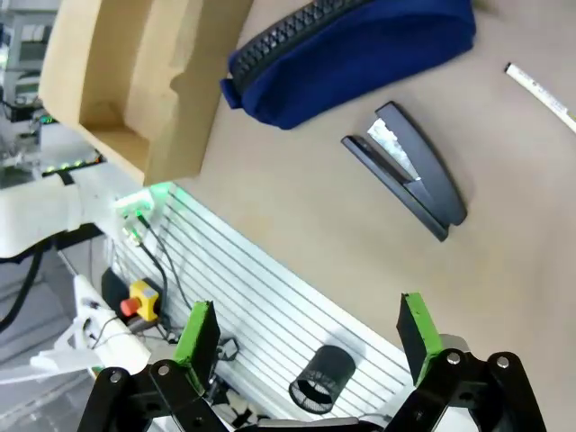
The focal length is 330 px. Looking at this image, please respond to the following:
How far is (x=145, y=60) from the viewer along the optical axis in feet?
1.40

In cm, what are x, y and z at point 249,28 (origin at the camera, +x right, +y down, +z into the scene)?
(-4.4, -22.6, 33.3)

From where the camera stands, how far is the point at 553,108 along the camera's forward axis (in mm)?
201

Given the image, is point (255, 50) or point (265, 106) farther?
point (265, 106)

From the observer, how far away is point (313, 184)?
337 mm

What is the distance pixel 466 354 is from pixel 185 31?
34.7 centimetres

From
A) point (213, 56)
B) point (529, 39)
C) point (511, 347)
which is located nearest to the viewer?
point (529, 39)

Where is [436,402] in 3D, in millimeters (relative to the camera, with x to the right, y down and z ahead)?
(43, 51, 77)

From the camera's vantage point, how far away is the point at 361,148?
275 mm

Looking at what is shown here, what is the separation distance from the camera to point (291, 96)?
28.9cm

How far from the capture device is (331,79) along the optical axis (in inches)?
10.73

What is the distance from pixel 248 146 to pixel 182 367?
0.30m

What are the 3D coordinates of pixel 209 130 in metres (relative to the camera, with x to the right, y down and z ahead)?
(-0.098, -0.117, 0.393)

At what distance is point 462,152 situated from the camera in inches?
10.03

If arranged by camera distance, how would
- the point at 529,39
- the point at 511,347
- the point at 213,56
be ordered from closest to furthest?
the point at 529,39, the point at 511,347, the point at 213,56

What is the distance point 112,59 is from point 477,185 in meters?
0.49

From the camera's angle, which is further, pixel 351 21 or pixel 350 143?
pixel 350 143

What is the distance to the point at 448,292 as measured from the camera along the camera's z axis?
285 mm

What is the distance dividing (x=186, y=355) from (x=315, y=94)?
0.829ft

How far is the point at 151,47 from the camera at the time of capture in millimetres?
417

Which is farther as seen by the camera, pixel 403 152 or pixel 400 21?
pixel 403 152

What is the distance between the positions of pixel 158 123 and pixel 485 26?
0.34 metres

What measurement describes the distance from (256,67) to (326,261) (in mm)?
206
